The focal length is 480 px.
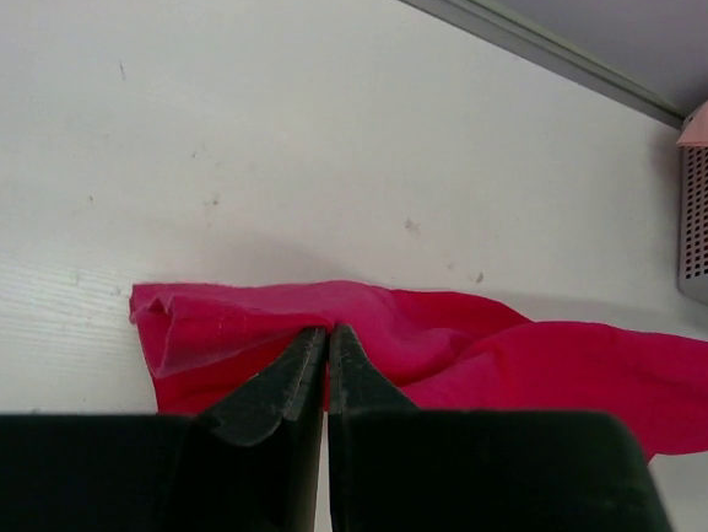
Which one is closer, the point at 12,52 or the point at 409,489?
the point at 409,489

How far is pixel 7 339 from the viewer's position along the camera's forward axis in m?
0.331

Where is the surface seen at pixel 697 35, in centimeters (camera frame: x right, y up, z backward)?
(43.2, 29.0, -60.9)

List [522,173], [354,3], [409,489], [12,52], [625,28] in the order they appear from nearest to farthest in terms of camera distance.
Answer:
[409,489]
[12,52]
[354,3]
[522,173]
[625,28]

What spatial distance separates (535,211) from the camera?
56.0 cm

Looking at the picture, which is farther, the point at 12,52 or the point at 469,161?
the point at 469,161

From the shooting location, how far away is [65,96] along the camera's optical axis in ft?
1.241

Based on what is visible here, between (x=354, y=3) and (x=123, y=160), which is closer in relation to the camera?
(x=123, y=160)

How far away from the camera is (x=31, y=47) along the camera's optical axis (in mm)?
376

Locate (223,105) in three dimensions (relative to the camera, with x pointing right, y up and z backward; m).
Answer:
(-0.117, 0.144, -0.430)

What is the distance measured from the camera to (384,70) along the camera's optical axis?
1.676 feet

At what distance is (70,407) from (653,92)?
823 mm

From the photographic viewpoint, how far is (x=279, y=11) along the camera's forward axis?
473 millimetres

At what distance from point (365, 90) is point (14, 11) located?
1.003 feet

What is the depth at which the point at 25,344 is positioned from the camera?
33.5cm

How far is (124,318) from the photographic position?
0.364 m

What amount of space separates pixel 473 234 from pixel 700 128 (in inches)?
13.28

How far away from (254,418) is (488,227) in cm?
48.4

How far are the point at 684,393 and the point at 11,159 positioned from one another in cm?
58.0

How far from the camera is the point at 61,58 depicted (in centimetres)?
38.3

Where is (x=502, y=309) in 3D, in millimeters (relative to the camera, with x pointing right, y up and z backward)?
(140, -41, -454)

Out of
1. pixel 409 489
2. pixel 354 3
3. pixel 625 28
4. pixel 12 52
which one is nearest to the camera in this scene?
pixel 409 489

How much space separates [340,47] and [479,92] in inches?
6.84
